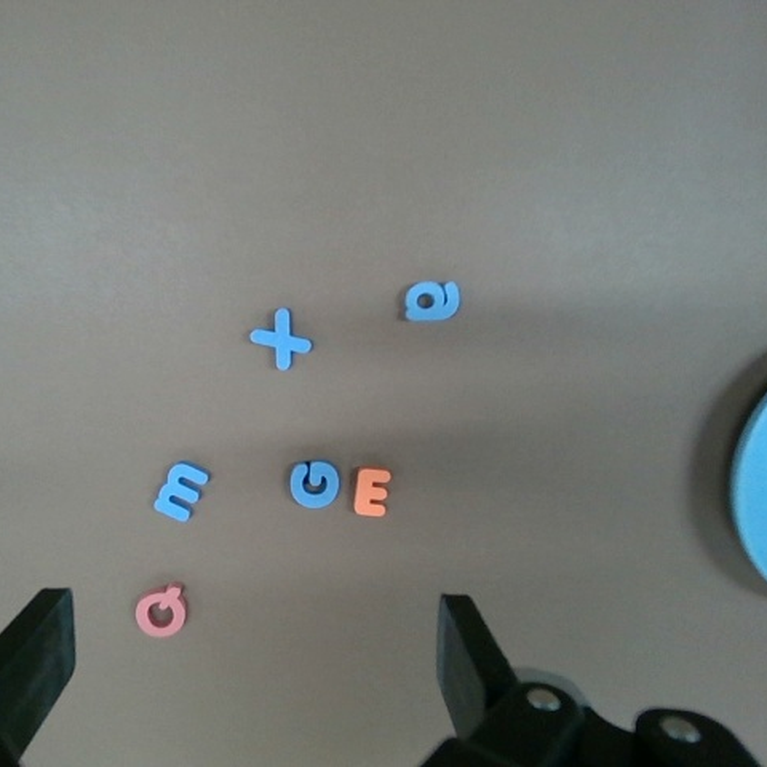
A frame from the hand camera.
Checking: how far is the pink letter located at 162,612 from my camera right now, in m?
0.422 m
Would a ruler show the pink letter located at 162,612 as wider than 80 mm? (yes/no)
No
